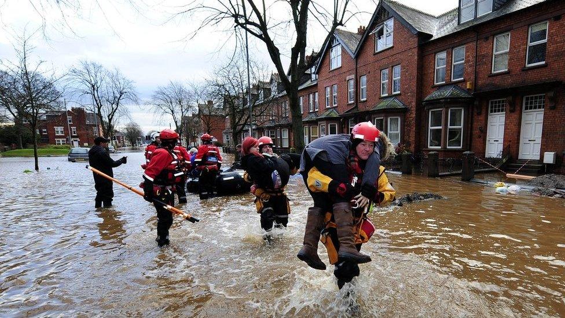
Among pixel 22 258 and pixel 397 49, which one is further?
pixel 397 49

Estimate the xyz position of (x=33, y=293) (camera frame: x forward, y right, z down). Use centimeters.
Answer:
(335, -311, 168)

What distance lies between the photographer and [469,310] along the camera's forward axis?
2.80 m

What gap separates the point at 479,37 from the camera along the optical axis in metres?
13.3

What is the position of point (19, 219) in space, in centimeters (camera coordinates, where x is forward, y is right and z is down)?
(661, -648, 150)

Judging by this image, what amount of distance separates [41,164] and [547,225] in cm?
3283

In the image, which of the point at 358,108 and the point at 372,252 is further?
the point at 358,108

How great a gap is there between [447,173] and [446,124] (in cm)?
393

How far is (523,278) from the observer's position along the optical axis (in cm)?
334

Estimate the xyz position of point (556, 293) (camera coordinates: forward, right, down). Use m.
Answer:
(3.01, 3.07, 1.51)

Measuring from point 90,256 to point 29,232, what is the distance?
2451 millimetres

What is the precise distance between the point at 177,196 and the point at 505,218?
30.6 feet

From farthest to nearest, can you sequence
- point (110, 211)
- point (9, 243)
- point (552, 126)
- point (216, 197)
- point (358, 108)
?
point (358, 108) > point (552, 126) > point (216, 197) > point (110, 211) > point (9, 243)

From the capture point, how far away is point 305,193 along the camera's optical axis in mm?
9211

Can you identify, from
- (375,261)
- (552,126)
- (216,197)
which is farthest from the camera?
(552,126)

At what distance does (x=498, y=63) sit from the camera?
12.7 m

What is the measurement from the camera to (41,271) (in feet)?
12.9

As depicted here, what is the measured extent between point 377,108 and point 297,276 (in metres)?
15.6

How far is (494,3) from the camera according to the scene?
13062 mm

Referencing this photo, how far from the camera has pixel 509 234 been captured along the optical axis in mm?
4793

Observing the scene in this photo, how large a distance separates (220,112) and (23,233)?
2313 cm

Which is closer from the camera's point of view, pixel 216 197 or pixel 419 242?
pixel 419 242

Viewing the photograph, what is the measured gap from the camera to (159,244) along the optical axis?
4770mm
